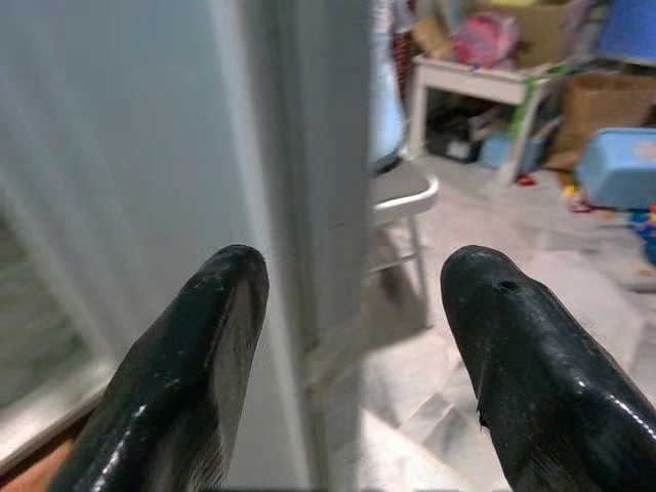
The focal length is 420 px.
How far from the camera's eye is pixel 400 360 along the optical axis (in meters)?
0.98

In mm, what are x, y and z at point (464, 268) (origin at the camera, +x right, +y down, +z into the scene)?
(30, 5, 92)

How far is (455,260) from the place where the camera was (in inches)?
3.84

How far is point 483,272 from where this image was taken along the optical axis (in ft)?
0.28

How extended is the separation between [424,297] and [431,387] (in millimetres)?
224

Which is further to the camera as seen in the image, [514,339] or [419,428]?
[419,428]

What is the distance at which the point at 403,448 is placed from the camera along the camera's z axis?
838 millimetres

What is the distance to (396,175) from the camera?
2.845ft

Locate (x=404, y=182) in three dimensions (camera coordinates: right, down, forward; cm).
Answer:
(15.4, -12.9, 84.9)

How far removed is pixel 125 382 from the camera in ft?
0.20

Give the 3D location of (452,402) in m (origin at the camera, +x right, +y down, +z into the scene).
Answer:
(0.270, 0.342, 0.906)

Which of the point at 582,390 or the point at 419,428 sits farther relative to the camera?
the point at 419,428

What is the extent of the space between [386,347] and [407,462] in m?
0.26

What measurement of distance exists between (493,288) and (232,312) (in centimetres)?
4.8

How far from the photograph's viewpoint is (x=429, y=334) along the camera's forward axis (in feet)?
3.40

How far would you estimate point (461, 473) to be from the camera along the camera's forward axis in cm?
80.3

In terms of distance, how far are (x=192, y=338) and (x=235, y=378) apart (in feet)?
0.05

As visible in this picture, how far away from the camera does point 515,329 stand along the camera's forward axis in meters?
0.07
